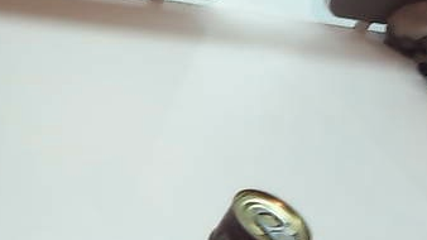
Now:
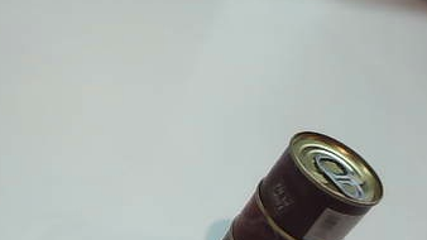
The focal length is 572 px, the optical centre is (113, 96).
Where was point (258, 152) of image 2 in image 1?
[219, 200]
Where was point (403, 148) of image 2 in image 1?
[353, 194]
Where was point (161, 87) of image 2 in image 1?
[133, 142]
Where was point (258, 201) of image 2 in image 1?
out of view
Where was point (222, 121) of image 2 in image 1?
[188, 173]
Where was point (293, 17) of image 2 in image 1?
[257, 71]
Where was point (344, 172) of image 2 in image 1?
[278, 224]
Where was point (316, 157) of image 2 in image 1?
[255, 211]
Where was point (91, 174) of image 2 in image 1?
[68, 225]
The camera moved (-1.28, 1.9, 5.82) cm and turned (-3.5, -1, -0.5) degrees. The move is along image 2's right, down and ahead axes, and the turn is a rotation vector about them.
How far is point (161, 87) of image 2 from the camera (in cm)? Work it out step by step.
In image 1: (133, 142)
Lens distortion: small
Corrected for the turn = (133, 142) rotated by (3.5, 1, 0.5) degrees = (143, 107)
Parallax in y = 107 - 87 = 20 px
Pixels from centre = 107 - 96 = 11 px
Depth = (focal length * move down - pixels from centre * move ahead) / parallax = (572 * 1.9 - 11 * 5.82) / 20 = (1086.8 - 64.02) / 20 = 1022.78 / 20 = 51.1 cm
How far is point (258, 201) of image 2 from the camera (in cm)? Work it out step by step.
In image 1: out of view, so can't triangulate
Depth ≈ 32.7 cm
